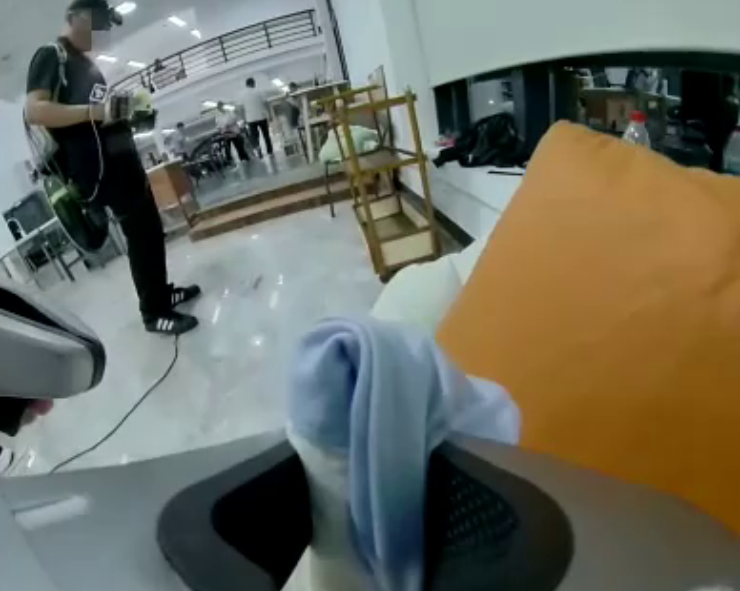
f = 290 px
Operator: How far into the scene is the spot at pixel (613, 418), counting from the camera?
Robot: 165 millimetres
Operator: Say the depth of the spot at pixel (241, 256).
Robot: 1846 millimetres
Operator: From the camera, how far is the spot at pixel (187, 336)?
Robot: 1187 millimetres
